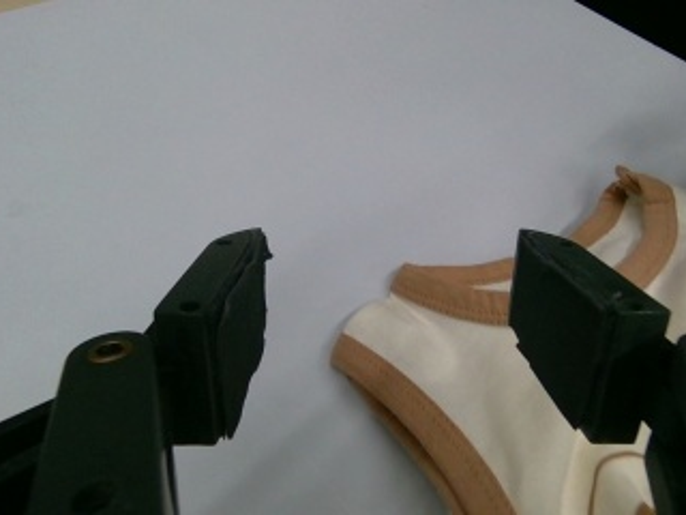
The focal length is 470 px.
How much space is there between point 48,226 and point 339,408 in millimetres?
140

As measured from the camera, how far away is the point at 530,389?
153 mm

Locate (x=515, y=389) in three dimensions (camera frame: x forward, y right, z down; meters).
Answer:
(0.156, 0.059, 0.045)

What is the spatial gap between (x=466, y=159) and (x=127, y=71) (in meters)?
0.188

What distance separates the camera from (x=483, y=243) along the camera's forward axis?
216 mm

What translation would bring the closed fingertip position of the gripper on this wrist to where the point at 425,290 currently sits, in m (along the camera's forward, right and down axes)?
(0.074, 0.020, 0.011)

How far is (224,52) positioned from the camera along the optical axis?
10.75 inches

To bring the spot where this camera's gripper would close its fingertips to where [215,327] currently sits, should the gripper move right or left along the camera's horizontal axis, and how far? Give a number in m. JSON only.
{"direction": "left", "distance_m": 0.033}

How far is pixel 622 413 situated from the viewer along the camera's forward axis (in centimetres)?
7.5

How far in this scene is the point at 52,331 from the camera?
0.169 m

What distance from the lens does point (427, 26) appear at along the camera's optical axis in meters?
0.320

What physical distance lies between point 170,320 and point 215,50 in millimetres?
245

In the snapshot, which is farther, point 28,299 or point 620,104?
point 620,104

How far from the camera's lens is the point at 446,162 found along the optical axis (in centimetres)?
24.4

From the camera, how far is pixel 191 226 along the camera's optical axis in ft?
0.662

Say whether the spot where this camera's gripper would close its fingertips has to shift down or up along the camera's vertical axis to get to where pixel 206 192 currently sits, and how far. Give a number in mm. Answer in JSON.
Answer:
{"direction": "up", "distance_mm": 32}

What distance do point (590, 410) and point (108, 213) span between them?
19.3 centimetres

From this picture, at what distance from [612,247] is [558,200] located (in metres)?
0.050

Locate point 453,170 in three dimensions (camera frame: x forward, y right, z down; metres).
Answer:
(0.242, 0.058, -0.045)

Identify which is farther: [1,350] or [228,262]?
[1,350]

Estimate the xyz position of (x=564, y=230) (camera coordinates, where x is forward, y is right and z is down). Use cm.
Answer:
(22.7, 11.0, -1.3)

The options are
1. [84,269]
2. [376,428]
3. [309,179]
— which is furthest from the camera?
[309,179]

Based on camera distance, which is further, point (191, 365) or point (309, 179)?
point (309, 179)

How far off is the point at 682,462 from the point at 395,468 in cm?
10.6

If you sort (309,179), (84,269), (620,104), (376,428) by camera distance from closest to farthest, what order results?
(376,428) → (84,269) → (309,179) → (620,104)

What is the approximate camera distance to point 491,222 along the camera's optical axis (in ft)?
0.736

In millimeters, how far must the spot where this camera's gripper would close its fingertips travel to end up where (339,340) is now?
70
